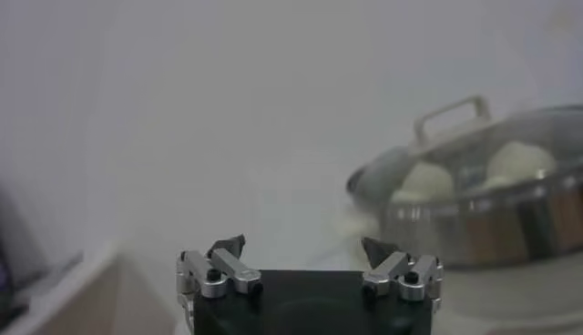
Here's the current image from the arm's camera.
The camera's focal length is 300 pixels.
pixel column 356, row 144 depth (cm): 59.0
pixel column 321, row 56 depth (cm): 56.2
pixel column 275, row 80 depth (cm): 56.7
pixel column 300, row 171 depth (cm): 59.6
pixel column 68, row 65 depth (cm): 54.9
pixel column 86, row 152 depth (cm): 57.3
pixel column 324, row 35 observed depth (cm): 55.7
